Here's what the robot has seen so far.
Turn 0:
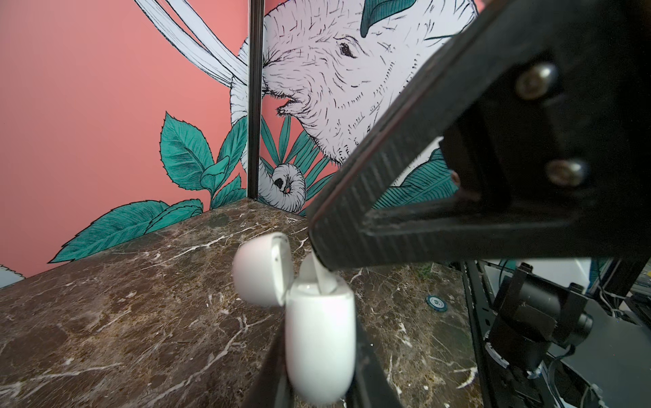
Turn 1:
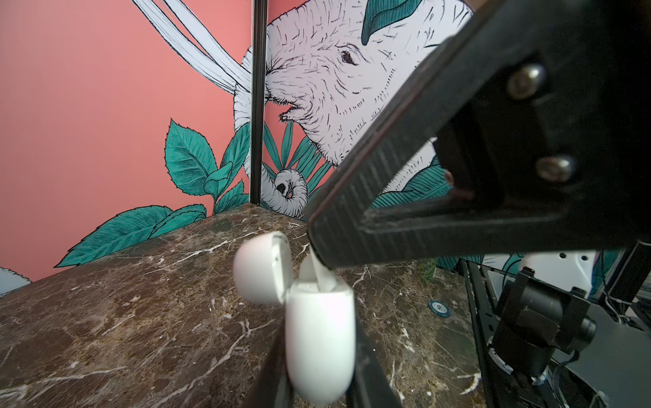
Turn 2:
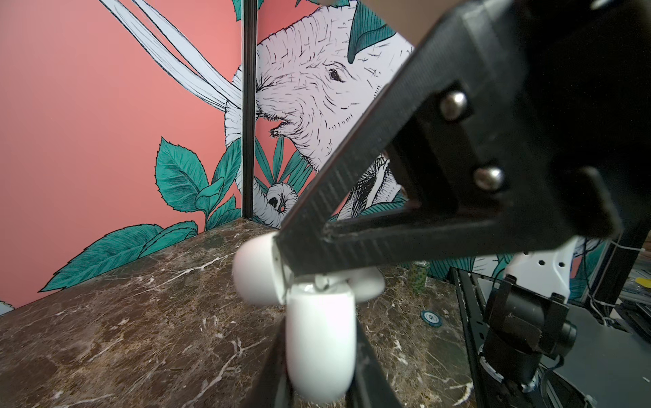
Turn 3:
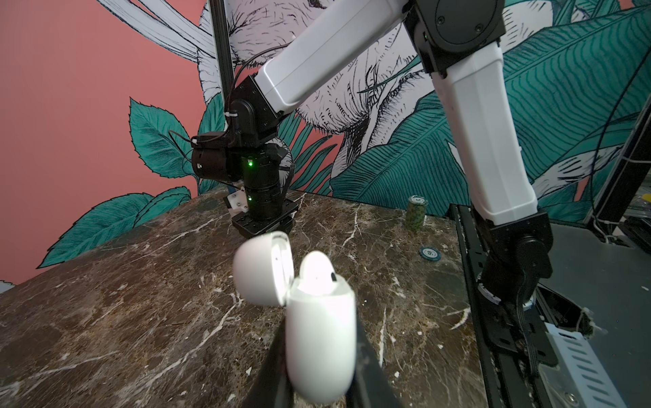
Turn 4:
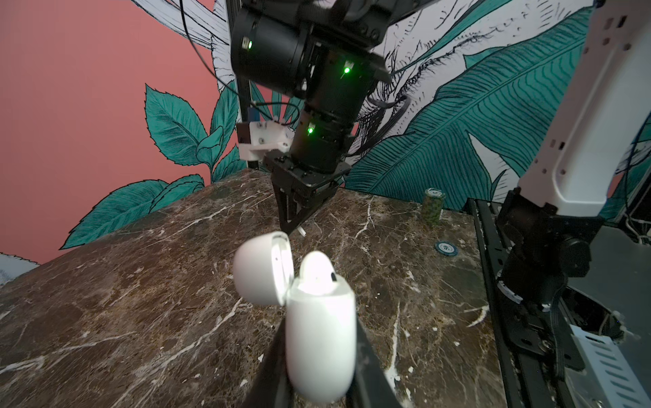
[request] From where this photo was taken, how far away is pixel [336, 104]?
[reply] About 20.9 cm
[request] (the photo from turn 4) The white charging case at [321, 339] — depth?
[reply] About 5.9 cm
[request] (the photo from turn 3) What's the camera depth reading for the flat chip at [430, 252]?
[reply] About 45.8 cm
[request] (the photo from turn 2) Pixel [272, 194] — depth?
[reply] About 87.8 cm
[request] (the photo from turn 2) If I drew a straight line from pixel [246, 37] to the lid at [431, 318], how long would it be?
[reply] About 92.8 cm
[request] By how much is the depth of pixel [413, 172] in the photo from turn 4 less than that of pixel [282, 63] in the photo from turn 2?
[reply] 10.9 cm
